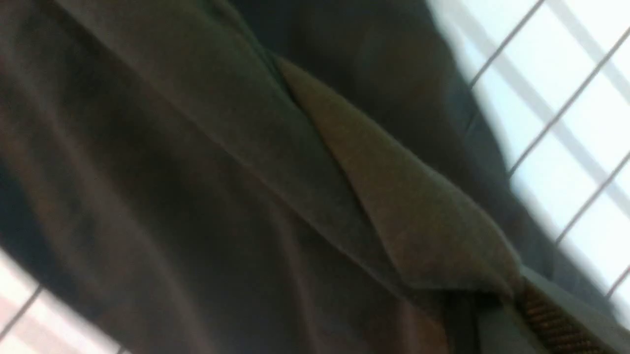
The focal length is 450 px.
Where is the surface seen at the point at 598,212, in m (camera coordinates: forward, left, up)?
(0.263, -0.161, -0.016)

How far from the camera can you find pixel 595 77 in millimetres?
252

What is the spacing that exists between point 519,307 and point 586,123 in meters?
0.207

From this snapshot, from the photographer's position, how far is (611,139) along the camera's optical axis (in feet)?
0.848

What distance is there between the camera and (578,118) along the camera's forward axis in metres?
0.254

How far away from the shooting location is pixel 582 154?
0.842 ft

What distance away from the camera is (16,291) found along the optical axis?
0.696 feet

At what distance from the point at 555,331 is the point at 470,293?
0.018 metres

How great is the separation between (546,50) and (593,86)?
0.036 m

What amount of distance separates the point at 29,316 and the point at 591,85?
0.318 meters

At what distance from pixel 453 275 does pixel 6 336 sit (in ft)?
0.730

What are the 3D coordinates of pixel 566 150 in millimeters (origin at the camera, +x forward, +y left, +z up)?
(255, -138, 20)

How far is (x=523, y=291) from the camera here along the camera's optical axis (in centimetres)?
9.5

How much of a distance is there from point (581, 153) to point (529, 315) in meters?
0.204

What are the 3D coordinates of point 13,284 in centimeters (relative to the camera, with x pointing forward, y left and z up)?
(21.2, 14.7, -4.7)

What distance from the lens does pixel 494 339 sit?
79 millimetres

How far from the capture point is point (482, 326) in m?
0.083

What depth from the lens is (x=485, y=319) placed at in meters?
0.085
